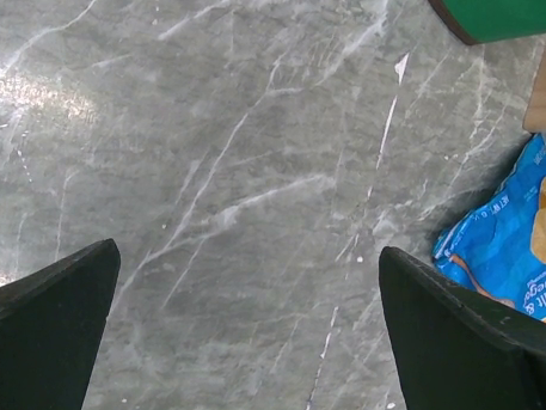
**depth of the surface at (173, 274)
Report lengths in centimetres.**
33.0 cm

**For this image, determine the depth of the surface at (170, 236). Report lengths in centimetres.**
32.6 cm

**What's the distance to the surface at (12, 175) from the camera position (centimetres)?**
28.3 cm

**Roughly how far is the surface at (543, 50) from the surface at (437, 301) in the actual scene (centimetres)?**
44.7 cm

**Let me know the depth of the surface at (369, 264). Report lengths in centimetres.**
39.5 cm

